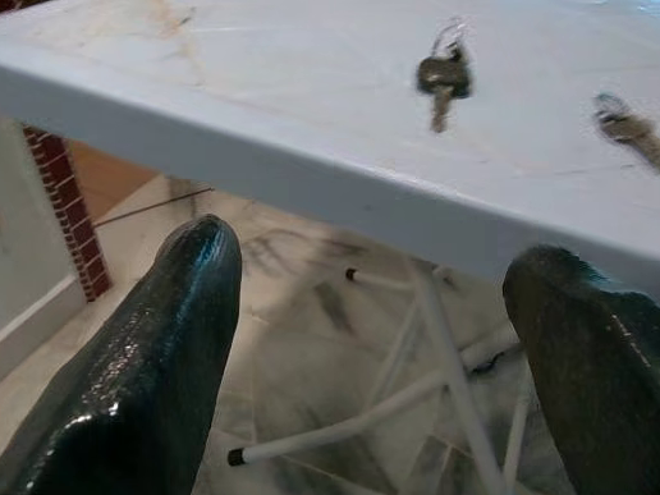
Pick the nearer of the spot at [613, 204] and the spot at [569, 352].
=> the spot at [569, 352]
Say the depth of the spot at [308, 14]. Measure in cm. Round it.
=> 39 centimeters
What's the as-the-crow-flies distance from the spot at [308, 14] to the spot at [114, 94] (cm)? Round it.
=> 18 centimeters
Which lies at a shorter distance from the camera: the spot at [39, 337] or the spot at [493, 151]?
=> the spot at [493, 151]
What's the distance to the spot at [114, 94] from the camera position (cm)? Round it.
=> 29 centimeters
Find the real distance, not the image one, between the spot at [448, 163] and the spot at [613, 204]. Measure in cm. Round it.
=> 7 centimeters
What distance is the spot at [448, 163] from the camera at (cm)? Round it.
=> 24 centimeters
